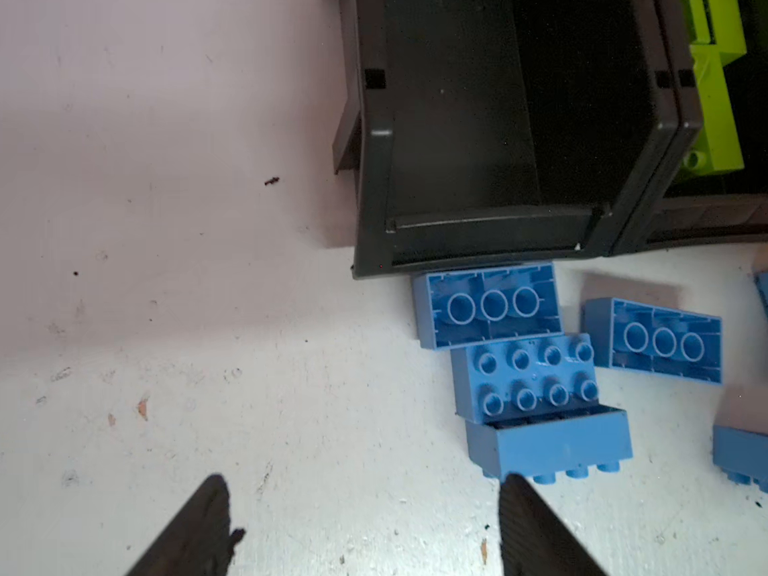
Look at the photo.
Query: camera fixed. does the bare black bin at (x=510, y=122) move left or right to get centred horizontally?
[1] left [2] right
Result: 1
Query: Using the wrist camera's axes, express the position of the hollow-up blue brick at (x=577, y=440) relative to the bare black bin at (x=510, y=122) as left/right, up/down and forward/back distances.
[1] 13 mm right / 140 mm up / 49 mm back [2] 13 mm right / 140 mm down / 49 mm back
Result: 2
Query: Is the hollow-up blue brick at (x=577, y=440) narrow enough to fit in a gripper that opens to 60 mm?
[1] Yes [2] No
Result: 1
